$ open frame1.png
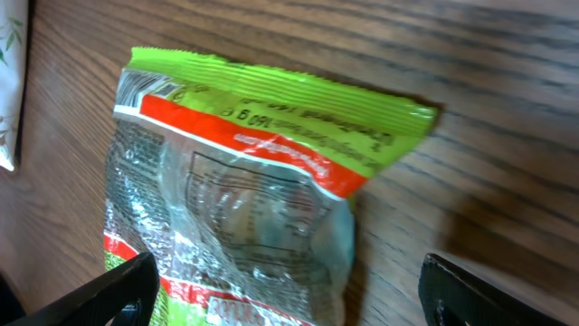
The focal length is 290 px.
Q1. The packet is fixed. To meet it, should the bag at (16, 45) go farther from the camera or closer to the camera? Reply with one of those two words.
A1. Closer

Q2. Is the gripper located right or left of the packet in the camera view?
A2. Right

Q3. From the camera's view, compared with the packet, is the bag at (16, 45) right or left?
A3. Left

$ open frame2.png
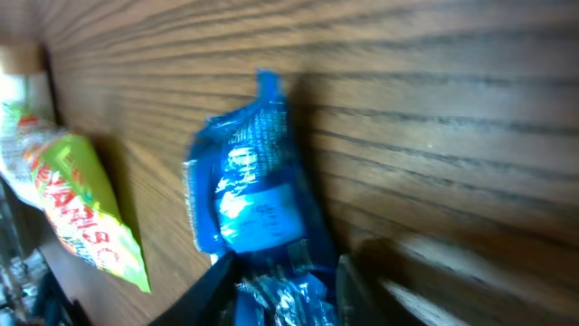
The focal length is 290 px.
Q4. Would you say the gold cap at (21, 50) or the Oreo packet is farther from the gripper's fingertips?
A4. The gold cap

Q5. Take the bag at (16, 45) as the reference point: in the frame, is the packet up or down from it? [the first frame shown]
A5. Down

